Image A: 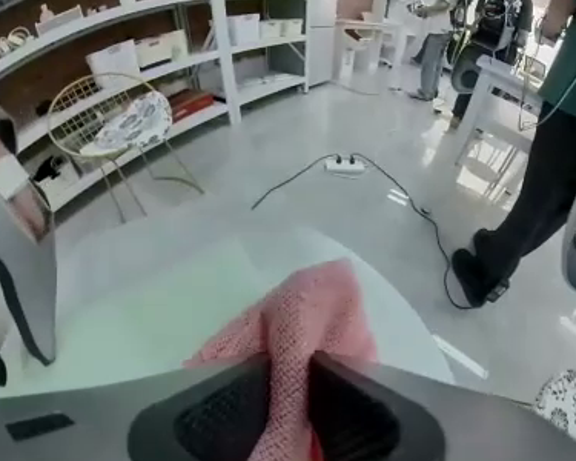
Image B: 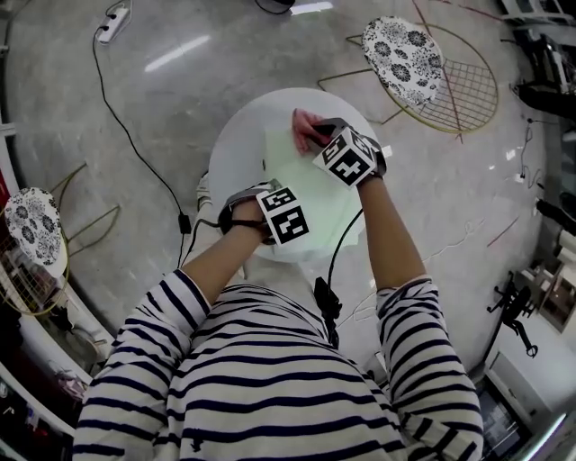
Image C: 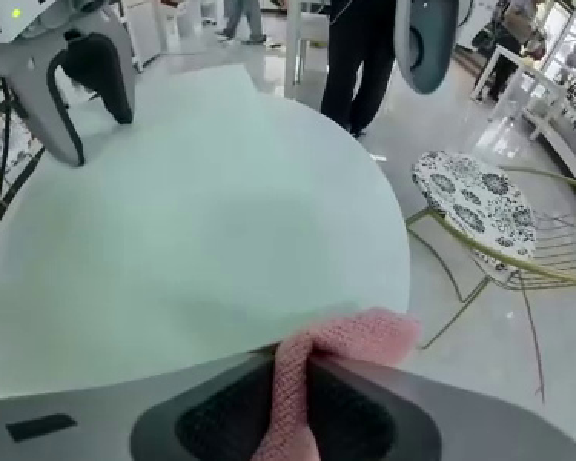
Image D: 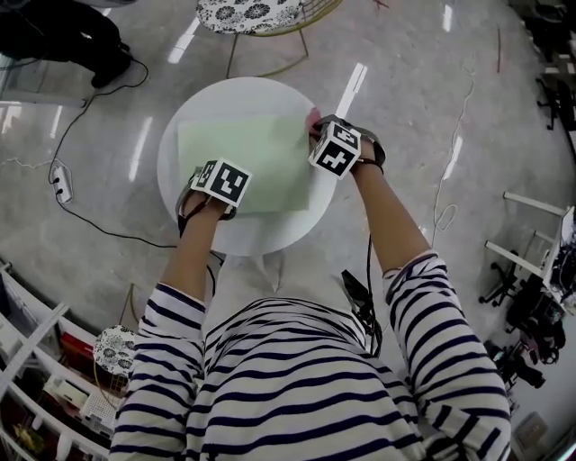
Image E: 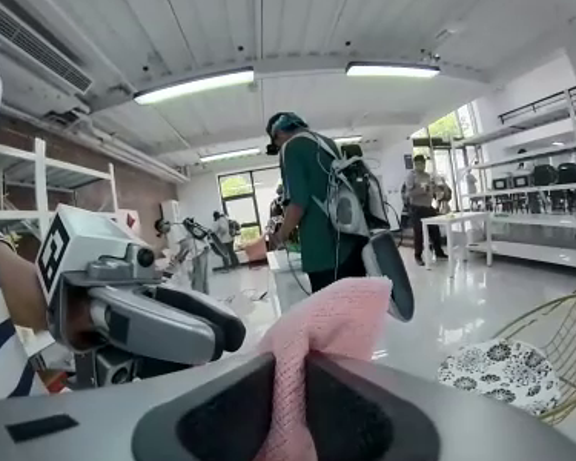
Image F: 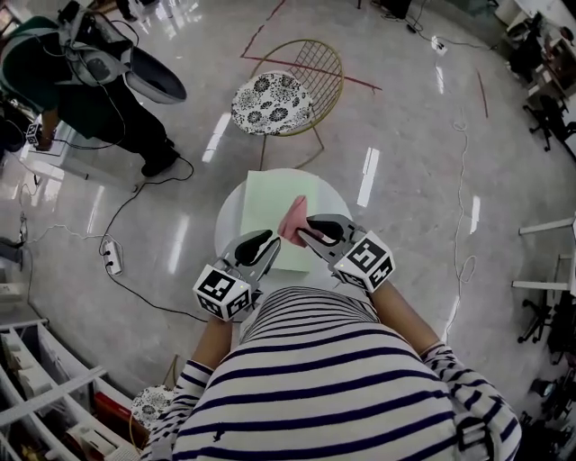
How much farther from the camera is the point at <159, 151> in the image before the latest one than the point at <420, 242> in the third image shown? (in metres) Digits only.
2.72
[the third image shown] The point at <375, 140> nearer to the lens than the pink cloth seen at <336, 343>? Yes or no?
No
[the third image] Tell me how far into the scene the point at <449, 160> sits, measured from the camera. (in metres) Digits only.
0.58
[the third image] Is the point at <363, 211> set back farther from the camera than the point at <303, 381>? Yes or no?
Yes
